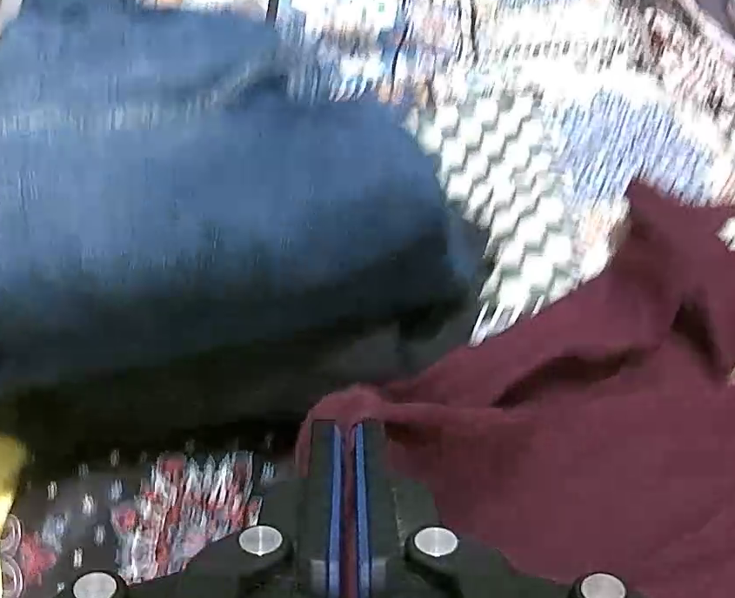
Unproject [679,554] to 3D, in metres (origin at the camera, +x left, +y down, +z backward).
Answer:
(-0.115, 0.093, -0.155)

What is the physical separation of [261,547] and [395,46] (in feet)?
1.604

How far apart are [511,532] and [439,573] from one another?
0.112 meters

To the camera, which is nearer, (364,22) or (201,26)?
(201,26)

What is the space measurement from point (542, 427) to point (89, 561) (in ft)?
0.652

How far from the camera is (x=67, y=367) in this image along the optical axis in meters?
0.161

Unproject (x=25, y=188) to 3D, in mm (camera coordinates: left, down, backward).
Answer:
(114, -37, -150)

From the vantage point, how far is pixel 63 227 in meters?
0.140

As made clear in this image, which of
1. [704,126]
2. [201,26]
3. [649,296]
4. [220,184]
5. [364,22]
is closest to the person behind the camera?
[220,184]

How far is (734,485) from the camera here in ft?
0.566

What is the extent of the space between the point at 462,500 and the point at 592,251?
168 mm

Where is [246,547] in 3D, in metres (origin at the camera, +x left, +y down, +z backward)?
(0.018, 0.037, -0.072)

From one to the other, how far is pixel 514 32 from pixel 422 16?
9.6cm

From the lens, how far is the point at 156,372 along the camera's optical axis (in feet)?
0.608

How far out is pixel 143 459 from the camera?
0.722 feet

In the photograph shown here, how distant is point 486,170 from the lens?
1.120 ft

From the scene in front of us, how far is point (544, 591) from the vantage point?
0.067 m

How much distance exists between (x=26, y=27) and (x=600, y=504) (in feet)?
1.185

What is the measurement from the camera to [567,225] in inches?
11.32

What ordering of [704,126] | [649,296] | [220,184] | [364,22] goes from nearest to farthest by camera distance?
[220,184]
[649,296]
[704,126]
[364,22]

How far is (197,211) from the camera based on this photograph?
0.151 metres

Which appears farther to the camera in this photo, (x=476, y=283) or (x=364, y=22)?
(x=364, y=22)

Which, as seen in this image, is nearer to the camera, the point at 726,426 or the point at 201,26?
the point at 726,426
